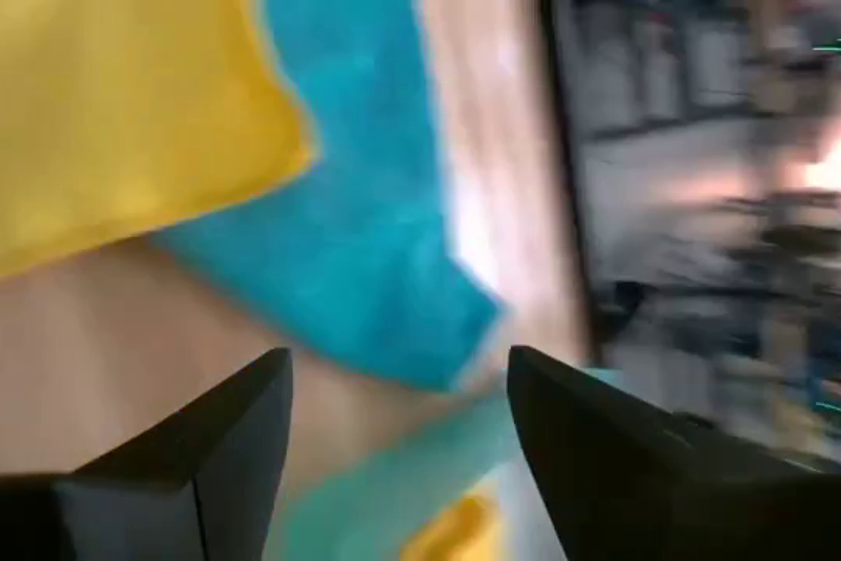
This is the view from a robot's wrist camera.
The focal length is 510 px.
Operator: Approach-axis distance from fingertips to the teal towel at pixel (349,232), please. A rough figure will do.
Robot: 122 millimetres.
Operator: gripper has to go left to reach the teal towel? Reply YES or NO.
Robot: YES.
